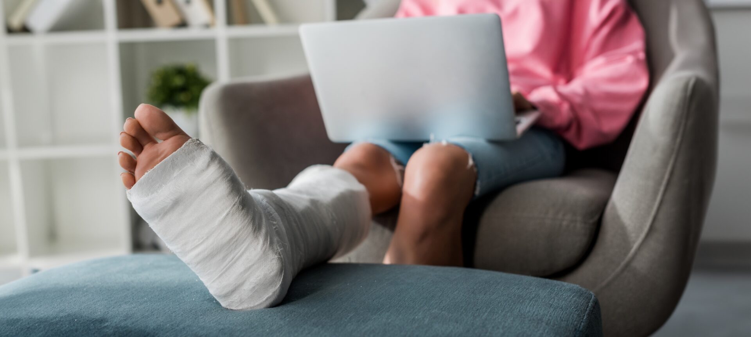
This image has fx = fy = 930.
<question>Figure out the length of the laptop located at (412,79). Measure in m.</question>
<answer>Approximately 0.341 m.</answer>
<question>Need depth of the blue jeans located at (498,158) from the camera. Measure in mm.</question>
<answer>Approximately 1421 mm.</answer>
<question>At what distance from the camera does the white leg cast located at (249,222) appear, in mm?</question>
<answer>Approximately 1008 mm.</answer>
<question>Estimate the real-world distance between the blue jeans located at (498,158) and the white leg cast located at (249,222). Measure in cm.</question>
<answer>Approximately 53.1 cm.</answer>
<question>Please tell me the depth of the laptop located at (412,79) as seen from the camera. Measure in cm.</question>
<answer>Approximately 135.2 cm.</answer>
